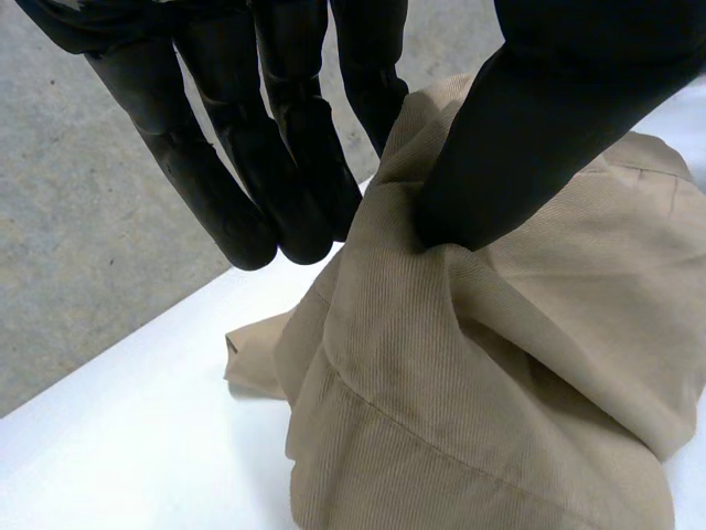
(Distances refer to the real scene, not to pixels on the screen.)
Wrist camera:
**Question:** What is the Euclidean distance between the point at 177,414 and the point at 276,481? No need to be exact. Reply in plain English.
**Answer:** Going straight from the point at 177,414 to the point at 276,481 covers 17 centimeters.

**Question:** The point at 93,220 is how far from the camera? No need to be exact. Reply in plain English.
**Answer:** The point at 93,220 lies at roughly 58 centimeters from the camera.

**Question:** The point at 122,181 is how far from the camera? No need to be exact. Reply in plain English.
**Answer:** From where the picture was taken, the point at 122,181 is about 59 centimeters away.

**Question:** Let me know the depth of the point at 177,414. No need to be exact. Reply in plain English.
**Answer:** The z-distance from the camera to the point at 177,414 is 46 centimeters.

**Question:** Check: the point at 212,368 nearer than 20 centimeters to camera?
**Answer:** No

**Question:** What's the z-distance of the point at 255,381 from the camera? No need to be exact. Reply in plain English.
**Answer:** The estimated depth of the point at 255,381 from the camera is 44 centimeters.

